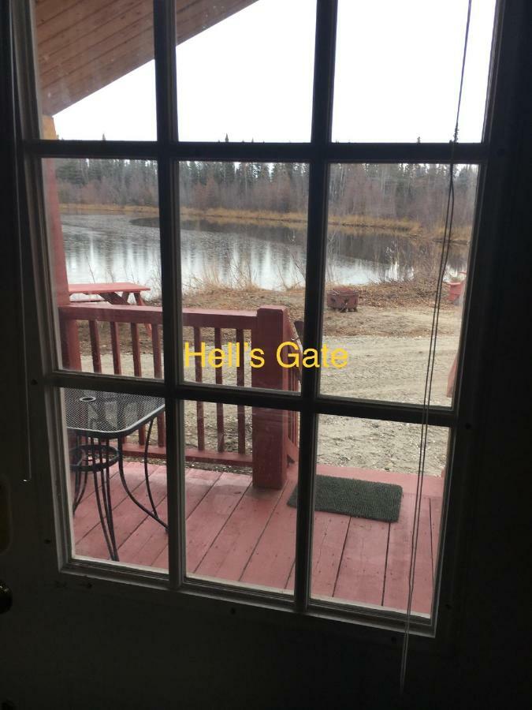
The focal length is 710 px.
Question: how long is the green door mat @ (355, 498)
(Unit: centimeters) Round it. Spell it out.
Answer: Seventy centimetres

